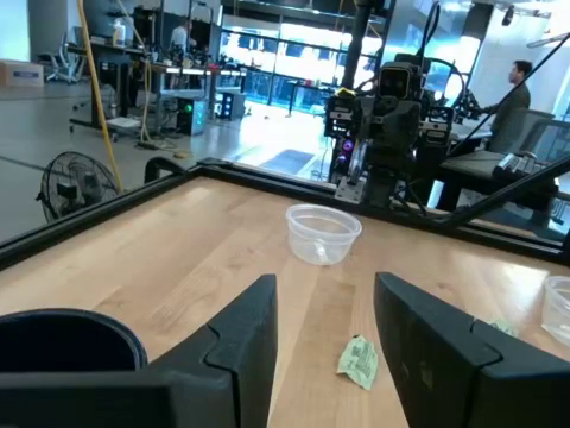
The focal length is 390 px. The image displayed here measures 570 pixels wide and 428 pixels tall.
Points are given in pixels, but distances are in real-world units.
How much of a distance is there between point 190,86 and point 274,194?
4.462 meters

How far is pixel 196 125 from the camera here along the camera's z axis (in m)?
4.843

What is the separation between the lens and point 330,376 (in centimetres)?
32.8

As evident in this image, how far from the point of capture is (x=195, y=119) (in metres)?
4.815

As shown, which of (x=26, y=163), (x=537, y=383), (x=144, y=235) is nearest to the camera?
(x=537, y=383)

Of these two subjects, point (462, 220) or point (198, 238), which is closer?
point (198, 238)

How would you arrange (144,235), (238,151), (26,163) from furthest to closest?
(238,151) > (26,163) > (144,235)

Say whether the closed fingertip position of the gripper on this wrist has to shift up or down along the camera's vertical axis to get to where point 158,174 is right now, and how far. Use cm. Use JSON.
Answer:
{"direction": "up", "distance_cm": 9.6}

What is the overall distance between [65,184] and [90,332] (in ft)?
5.559

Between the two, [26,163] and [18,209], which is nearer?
[18,209]

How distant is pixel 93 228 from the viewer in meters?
0.501

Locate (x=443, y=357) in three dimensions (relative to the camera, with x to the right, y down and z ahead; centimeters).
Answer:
(2.8, 2.5, 6.8)

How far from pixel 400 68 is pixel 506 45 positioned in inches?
141.30

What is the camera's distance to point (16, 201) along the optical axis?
2.477 meters

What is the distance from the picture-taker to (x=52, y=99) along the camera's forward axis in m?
5.233

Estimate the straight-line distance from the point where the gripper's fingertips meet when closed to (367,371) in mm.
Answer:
267

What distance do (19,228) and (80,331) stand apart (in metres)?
2.395

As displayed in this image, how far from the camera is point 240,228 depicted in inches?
23.12

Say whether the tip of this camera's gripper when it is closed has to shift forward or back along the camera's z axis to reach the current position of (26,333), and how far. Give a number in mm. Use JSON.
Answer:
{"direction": "forward", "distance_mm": 98}

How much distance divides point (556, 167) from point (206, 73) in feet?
14.850

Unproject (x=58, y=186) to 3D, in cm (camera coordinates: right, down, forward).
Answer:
(-97.6, -12.0, 165.7)

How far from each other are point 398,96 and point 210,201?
349mm

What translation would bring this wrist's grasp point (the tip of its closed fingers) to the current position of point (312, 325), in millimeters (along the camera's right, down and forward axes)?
(17, 93, 282)

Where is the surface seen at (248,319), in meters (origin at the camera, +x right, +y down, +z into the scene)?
(-0.007, 0.021, 0.076)

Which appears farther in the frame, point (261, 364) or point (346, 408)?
point (346, 408)

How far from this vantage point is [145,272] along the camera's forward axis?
1.403 feet

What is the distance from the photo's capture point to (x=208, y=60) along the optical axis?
15.211 ft
